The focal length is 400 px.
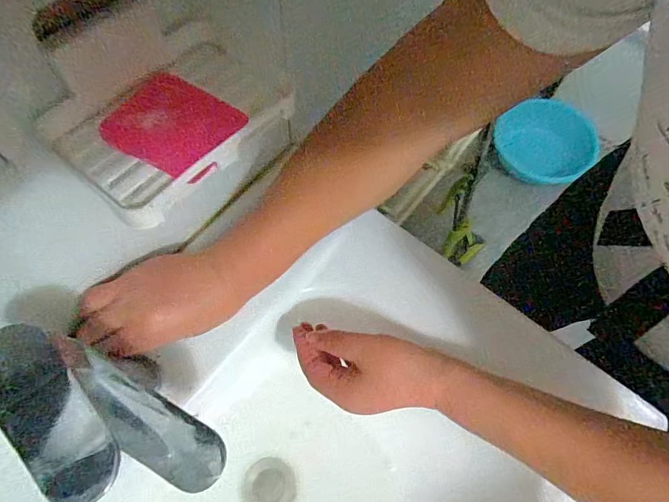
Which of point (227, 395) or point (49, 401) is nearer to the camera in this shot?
point (49, 401)

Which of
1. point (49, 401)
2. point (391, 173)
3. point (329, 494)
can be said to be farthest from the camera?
point (329, 494)

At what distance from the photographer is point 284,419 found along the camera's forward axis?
468mm

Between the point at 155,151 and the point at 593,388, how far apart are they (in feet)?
1.420

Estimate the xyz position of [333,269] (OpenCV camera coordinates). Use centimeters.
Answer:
(-0.2, 2.1, 44.1)

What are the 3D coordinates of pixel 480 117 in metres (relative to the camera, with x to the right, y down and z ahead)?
(0.103, -0.094, 0.290)

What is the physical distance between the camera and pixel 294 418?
1.536 feet

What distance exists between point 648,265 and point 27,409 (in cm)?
42.8

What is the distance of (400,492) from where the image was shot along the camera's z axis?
42.4 centimetres

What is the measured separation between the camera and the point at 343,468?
17.57 inches

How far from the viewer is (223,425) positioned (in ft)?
1.500

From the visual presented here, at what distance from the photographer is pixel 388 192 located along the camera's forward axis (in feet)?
1.083

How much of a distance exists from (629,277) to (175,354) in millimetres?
397

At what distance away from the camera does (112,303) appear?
0.315 m

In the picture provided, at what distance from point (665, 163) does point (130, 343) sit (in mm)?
371

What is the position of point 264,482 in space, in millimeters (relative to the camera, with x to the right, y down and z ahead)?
(-81, 265, 445)

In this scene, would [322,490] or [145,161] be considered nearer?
[145,161]

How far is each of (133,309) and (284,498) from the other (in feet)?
0.931

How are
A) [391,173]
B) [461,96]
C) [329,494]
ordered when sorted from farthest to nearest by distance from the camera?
[329,494]
[391,173]
[461,96]

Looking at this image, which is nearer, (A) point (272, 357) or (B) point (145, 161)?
(B) point (145, 161)

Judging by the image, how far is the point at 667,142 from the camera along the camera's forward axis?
0.211 meters

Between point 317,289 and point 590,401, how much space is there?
289 mm

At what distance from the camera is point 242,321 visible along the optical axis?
0.407 meters
